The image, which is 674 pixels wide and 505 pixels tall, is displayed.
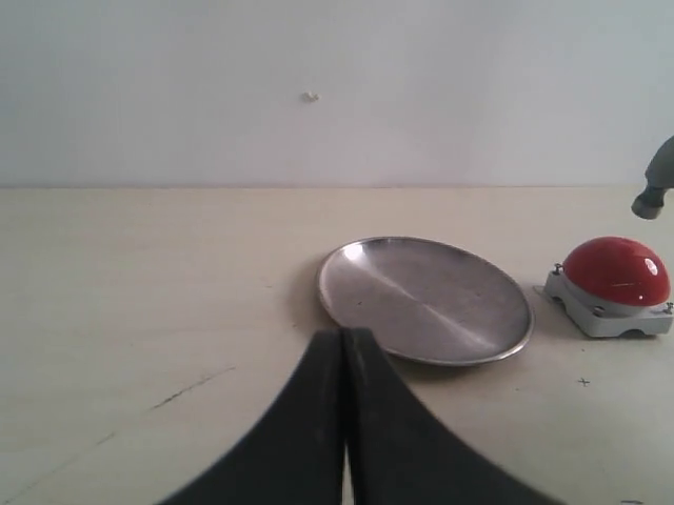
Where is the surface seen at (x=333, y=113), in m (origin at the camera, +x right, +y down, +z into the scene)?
(-0.002, -0.152, 0.676)

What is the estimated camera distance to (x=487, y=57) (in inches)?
26.85

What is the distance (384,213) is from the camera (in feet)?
2.196

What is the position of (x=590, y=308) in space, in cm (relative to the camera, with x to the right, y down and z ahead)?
(23.0, 7.2, 47.2)

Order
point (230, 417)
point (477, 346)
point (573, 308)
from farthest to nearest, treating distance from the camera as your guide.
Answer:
point (573, 308), point (477, 346), point (230, 417)

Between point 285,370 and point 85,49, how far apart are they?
427mm

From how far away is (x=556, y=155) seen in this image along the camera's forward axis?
78.6 centimetres

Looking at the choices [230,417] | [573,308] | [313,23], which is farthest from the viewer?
[313,23]

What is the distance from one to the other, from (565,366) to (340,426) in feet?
1.303

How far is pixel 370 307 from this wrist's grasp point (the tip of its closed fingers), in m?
0.363

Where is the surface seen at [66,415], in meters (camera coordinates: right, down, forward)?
(-0.178, 0.123, 0.347)

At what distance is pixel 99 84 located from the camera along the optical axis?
600 millimetres

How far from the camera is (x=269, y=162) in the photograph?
0.693m

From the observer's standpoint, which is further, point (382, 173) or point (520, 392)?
point (382, 173)

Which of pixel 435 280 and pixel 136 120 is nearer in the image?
pixel 435 280

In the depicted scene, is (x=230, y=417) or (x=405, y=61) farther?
(x=405, y=61)

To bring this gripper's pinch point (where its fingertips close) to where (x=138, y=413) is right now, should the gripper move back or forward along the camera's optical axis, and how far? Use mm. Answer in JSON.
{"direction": "forward", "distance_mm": 233}

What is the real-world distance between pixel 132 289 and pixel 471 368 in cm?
30.5

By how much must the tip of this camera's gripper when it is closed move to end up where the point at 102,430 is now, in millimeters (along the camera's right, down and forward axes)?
(-152, 98, 218)

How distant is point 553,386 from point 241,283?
285mm

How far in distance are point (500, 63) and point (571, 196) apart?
0.234 metres

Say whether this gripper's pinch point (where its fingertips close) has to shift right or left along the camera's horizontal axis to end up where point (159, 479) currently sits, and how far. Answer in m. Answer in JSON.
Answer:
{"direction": "left", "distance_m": 0.106}

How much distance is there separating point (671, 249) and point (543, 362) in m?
0.331

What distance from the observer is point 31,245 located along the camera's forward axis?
0.526m

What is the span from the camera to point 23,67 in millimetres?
575

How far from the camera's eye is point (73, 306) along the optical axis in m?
0.446

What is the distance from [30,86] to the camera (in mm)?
586
